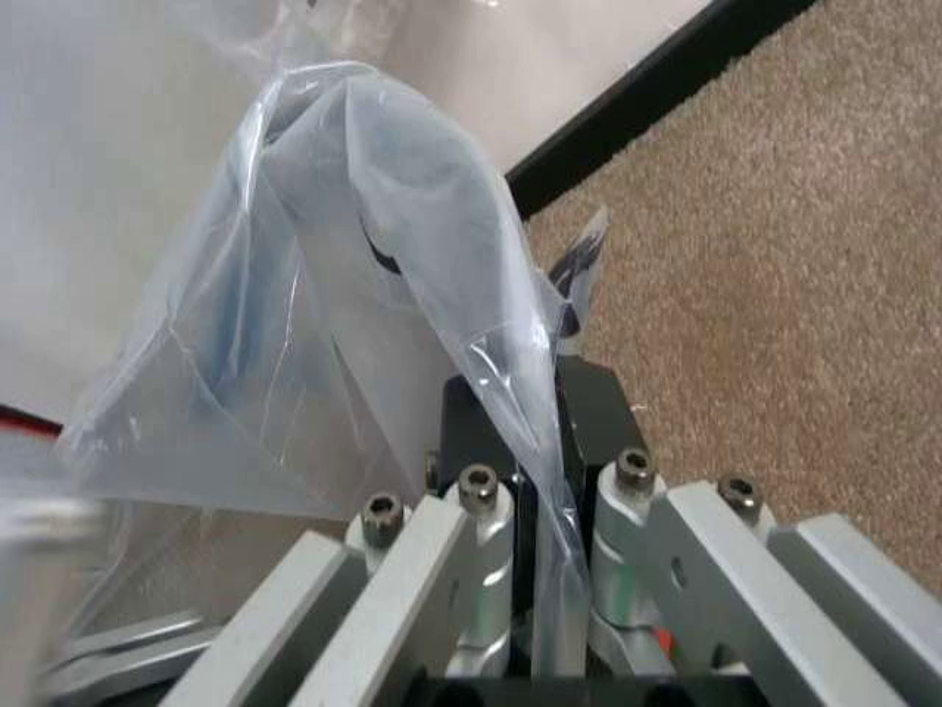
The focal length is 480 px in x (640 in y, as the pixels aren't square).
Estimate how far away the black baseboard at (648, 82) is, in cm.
39.1
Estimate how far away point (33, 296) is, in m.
0.54
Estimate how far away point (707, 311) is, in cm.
36.0
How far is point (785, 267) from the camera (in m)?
0.33
